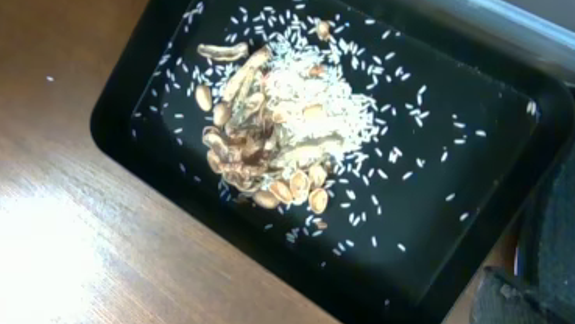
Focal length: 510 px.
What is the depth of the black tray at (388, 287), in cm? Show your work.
True size ≈ 28.1 cm
Opposite edges: (132, 37), (501, 230)
Size in the image = √((501 - 132)² + (230 - 37)²) = 416 px
Depth = focal length · true size / size in the image = 510 · 28.1 / 416 = 34.4 cm
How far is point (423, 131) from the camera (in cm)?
33.5
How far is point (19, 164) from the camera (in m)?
0.451
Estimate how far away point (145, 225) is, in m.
0.406
